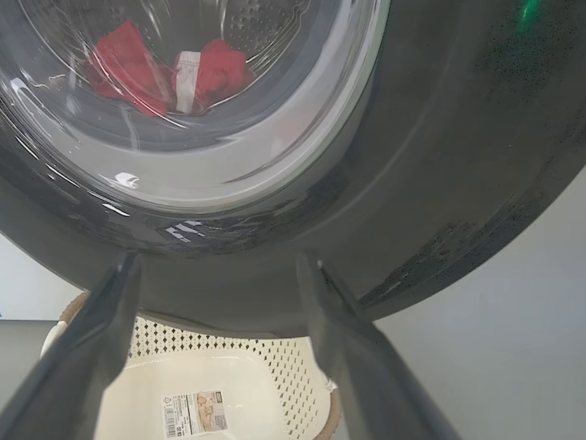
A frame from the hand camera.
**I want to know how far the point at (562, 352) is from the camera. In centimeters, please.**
About 72.3 centimeters

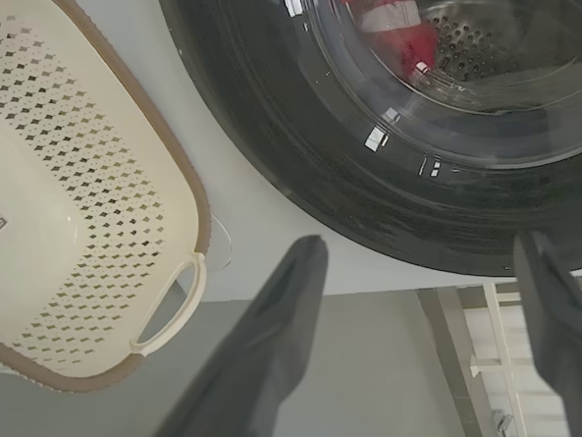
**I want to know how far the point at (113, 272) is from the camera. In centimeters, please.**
About 52.7 centimeters

